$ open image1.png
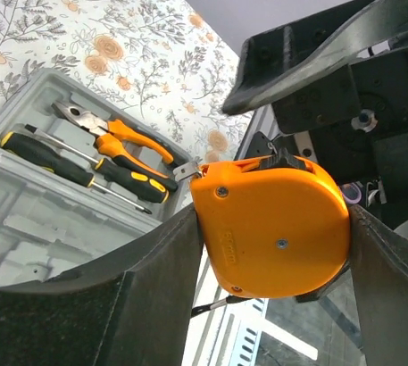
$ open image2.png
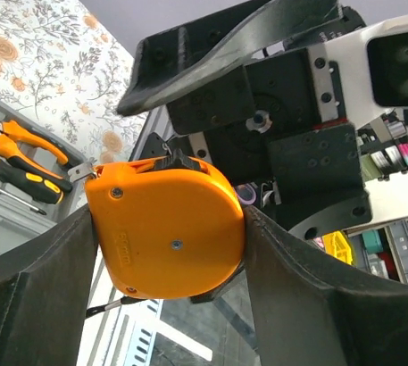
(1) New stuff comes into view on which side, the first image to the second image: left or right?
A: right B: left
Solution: A
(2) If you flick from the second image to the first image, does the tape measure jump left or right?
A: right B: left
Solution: A
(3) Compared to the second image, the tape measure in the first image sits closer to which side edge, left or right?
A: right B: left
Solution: A
